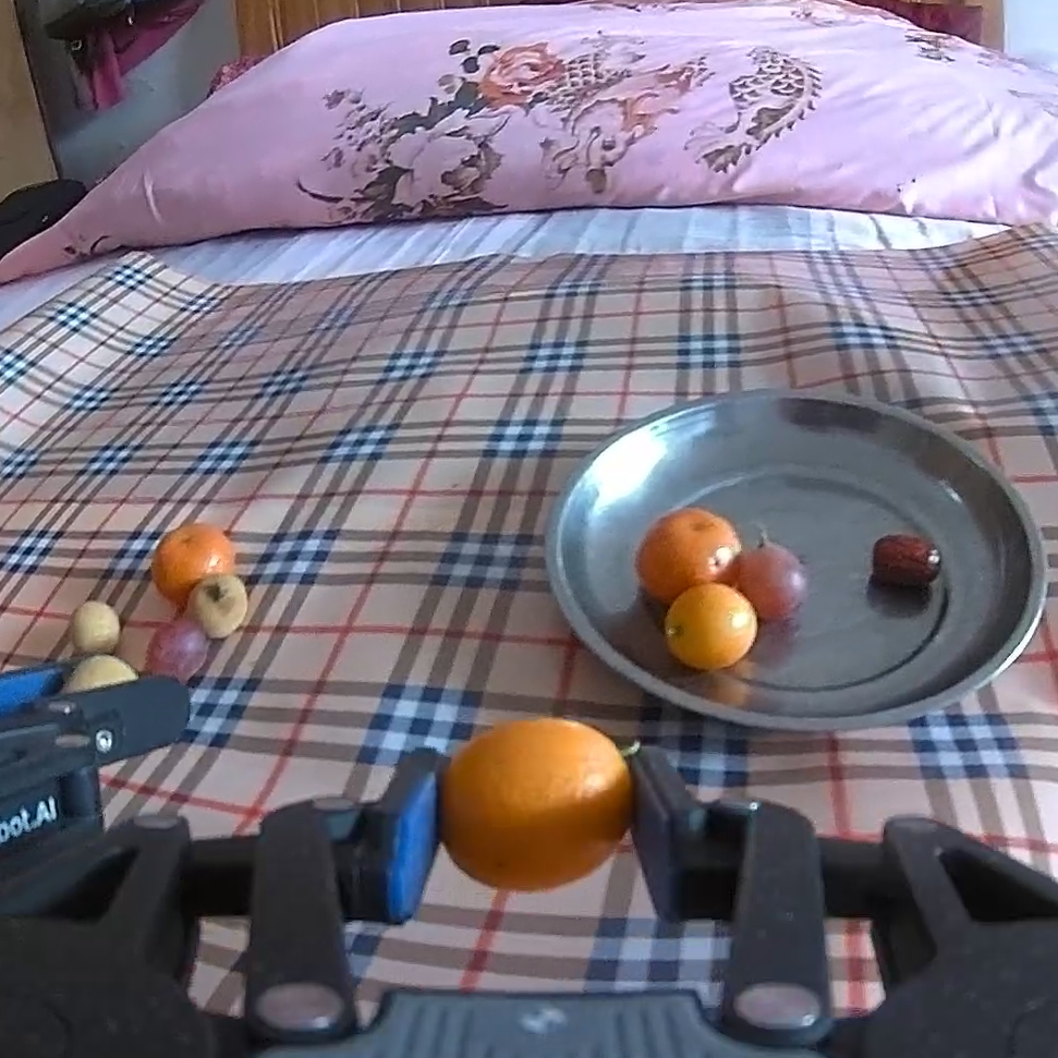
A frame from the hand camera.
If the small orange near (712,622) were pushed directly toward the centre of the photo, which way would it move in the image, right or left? Left
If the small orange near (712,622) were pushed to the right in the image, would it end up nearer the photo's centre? No
